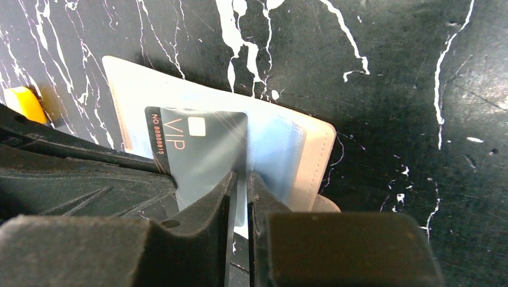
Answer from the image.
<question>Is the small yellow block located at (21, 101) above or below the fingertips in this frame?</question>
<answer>In the frame, the small yellow block located at (21, 101) is above the fingertips.</answer>
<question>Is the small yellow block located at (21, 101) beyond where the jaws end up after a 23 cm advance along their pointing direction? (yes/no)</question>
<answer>no</answer>
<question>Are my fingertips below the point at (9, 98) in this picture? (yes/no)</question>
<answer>Yes.</answer>
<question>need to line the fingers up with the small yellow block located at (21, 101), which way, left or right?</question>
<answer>I'd say left.</answer>
